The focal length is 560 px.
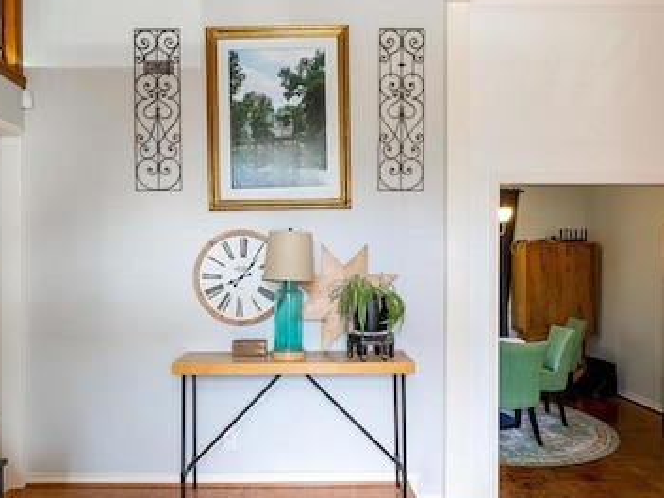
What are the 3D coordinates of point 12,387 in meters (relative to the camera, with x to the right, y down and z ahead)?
(-2.01, 0.87, 3.34)

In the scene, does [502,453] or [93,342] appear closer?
[93,342]

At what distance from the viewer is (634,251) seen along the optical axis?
6.63 metres

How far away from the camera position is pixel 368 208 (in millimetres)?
3518

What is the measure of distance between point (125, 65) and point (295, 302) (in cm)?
185

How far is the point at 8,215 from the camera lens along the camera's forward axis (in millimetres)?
3396

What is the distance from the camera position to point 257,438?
134 inches

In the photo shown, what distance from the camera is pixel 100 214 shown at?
136 inches

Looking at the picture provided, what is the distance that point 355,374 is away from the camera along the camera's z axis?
3136 millimetres

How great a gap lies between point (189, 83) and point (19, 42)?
3.52 ft

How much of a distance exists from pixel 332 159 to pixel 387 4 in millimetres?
1017

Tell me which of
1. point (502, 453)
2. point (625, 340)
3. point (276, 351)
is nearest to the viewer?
point (276, 351)

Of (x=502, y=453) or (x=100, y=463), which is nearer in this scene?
(x=100, y=463)

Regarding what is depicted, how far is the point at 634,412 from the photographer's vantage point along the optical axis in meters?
6.17

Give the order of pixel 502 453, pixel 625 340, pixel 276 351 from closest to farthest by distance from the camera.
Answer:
pixel 276 351 → pixel 502 453 → pixel 625 340

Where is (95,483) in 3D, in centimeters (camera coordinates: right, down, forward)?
(-149, 148, 334)

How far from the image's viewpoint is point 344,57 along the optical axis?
11.6ft

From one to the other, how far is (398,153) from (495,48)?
876 mm

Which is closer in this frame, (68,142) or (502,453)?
(68,142)

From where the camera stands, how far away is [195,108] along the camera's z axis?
3.51m

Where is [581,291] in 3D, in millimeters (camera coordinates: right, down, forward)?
(3222, 568, 7359)

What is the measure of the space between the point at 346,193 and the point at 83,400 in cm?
211

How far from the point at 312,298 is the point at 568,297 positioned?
4.99 m
